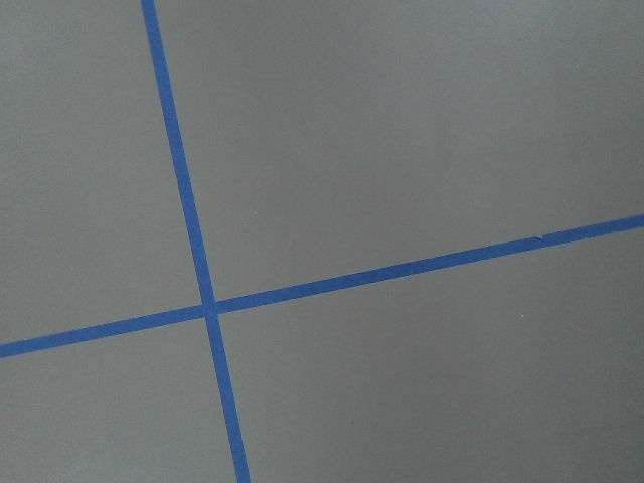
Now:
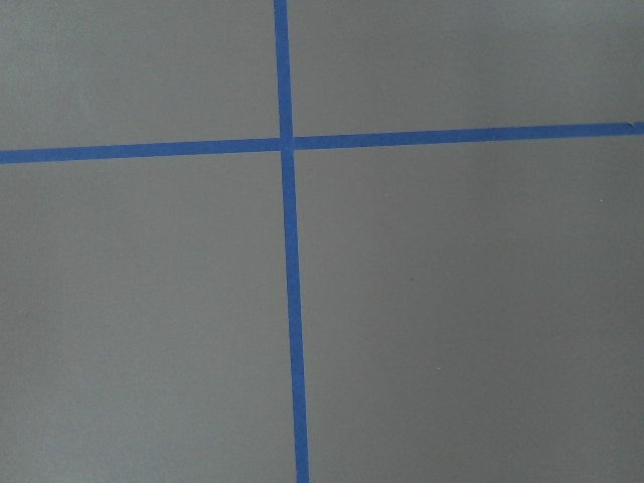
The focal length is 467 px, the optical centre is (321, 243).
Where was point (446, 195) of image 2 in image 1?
[374, 335]
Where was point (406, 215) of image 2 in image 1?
[338, 361]
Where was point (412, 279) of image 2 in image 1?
[353, 422]
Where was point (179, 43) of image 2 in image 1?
[86, 226]
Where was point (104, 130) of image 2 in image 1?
[21, 324]
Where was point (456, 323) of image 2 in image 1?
[402, 457]
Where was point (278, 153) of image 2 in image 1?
[202, 320]
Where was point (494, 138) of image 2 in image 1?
[412, 272]
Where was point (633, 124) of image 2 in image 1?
[541, 238]
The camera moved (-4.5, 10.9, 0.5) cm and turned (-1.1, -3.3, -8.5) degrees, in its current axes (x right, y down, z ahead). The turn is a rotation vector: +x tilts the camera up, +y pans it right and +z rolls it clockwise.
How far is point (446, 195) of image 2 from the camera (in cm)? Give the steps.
In image 1: (374, 335)
Lens distortion: small
With the camera's turn undone = (374, 335) rotated by (1.1, 3.3, 8.5) degrees = (387, 335)
Parallax in y = 335 − 195 = 140 px
Pixels from centre = 335 − 243 = 92 px
Depth = (focal length × move down − pixels from centre × move ahead) ÷ parallax = (467 × 10.9 − 92 × 0.5) ÷ 140 = (5090.3 − 46) ÷ 140 = 5044.3 ÷ 140 = 36.0 cm
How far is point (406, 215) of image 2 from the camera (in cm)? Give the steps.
In image 1: (338, 361)
Lens distortion: small
With the camera's turn undone = (338, 361) rotated by (1.1, 3.3, 8.5) degrees = (348, 355)
Parallax in y = 355 − 215 = 140 px
Pixels from centre = 355 − 243 = 112 px
Depth = (focal length × move down − pixels from centre × move ahead) ÷ parallax = (467 × 10.9 − 112 × 0.5) ÷ 140 = (5090.3 − 56) ÷ 140 = 5034.3 ÷ 140 = 36.0 cm
